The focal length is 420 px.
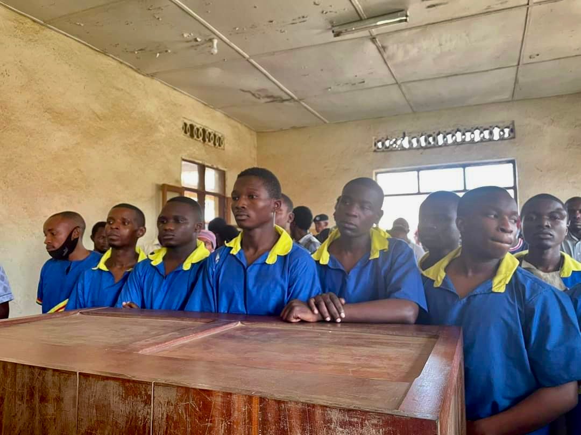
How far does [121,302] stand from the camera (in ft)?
6.31

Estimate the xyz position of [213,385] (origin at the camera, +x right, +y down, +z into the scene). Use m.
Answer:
(-0.11, 0.24, 0.61)

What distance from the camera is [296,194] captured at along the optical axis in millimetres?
6824

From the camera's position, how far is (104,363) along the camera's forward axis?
0.72 meters

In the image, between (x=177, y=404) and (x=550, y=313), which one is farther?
(x=550, y=313)

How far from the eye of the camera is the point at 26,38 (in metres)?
3.52

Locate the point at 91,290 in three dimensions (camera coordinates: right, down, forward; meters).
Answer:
(-1.00, 0.37, 2.12)

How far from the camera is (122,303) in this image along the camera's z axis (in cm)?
183

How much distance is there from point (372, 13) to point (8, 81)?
3.01 m

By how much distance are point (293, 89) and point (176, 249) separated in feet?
12.0

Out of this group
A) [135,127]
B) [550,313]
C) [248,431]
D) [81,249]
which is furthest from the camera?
[135,127]

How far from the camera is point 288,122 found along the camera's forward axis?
6.60 metres

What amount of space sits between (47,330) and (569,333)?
140cm

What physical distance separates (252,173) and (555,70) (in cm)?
455

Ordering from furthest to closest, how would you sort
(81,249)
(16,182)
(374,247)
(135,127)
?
(135,127), (16,182), (81,249), (374,247)

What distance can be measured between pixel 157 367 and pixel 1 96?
3.51m

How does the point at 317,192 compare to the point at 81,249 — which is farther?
the point at 317,192

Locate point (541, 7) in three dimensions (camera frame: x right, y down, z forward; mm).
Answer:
(2069, -1737, 3480)

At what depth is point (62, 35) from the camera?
3.85m

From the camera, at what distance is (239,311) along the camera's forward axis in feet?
5.36

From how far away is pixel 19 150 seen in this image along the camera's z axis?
3.43 meters

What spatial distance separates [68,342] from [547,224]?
6.39ft

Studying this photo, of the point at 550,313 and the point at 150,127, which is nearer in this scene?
the point at 550,313
